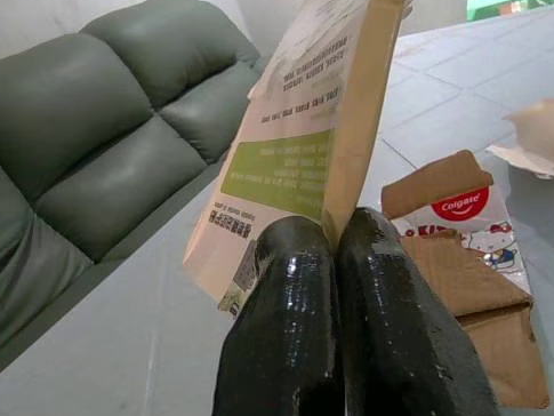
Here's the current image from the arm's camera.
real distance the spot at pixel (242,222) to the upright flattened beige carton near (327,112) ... 6.2 cm
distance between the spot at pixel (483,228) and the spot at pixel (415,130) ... 20.3 cm
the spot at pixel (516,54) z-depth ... 51.4 cm
